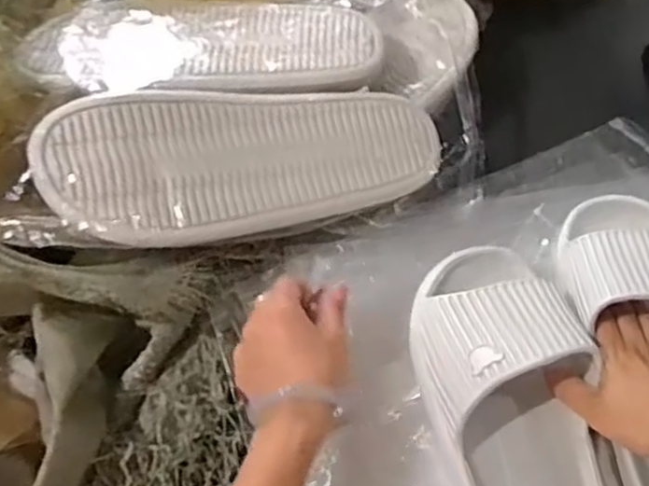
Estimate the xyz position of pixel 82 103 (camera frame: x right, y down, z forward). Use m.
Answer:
(-0.163, -0.097, 0.551)

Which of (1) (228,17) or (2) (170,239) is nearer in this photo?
(2) (170,239)

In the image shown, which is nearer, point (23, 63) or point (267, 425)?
point (267, 425)

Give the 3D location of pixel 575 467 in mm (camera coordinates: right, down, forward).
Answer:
(164, 148, 430)

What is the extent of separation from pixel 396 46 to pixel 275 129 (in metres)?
0.147

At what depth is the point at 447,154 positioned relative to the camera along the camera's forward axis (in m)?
0.575

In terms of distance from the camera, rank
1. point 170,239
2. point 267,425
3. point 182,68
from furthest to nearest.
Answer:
point 182,68 → point 170,239 → point 267,425

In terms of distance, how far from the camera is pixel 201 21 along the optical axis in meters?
0.624

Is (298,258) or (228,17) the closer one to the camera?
(298,258)

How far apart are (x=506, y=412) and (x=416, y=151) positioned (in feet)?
0.741

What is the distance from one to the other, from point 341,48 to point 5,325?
0.368 m

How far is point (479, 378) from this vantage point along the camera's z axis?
1.423 feet

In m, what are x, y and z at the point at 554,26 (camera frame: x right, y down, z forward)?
(0.248, -0.234, 0.732)

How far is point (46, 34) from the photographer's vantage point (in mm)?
625

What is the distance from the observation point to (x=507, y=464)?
43.8 centimetres

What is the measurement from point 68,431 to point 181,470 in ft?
0.248

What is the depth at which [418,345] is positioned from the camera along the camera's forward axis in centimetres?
48.9

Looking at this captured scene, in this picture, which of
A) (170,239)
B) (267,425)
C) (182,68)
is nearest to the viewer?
(267,425)

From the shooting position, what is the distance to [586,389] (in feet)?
1.435

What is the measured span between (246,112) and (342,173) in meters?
0.084

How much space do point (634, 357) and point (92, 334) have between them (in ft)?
1.237

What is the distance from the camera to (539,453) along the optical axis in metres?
0.440

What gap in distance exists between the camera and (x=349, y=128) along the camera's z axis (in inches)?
22.54
